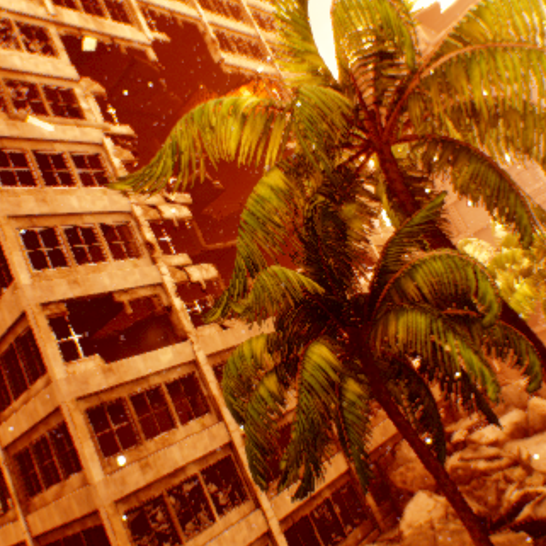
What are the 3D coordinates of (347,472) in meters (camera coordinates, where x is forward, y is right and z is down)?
(21.47, 2.94, 7.84)

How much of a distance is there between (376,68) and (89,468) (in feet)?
41.1

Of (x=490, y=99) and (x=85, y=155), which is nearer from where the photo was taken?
(x=490, y=99)

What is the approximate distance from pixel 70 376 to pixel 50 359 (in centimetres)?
75

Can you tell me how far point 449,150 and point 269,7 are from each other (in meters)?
33.7

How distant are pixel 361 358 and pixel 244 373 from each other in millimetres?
1639

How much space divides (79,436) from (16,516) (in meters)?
6.18

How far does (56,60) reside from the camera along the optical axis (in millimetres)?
21380

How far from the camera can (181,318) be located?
1919 cm

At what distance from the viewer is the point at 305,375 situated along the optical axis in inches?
235

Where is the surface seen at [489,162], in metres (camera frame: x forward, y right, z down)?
(7.94, 3.14, -1.61)

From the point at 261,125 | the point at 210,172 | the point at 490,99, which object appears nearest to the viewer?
the point at 490,99

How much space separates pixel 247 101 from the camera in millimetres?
8447

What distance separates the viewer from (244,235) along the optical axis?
8.29 m

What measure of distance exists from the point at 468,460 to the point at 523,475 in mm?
4270

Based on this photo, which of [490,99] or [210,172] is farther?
[210,172]

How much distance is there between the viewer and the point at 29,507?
17691 mm

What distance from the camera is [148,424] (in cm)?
3341

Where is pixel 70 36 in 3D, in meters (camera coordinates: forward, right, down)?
(23.75, -8.87, -10.35)

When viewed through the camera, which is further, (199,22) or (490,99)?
(199,22)

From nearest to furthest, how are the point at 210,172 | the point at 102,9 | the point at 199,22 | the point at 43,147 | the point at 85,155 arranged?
1. the point at 43,147
2. the point at 85,155
3. the point at 102,9
4. the point at 199,22
5. the point at 210,172

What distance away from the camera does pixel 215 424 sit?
1830 centimetres

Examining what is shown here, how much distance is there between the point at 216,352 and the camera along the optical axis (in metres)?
19.8
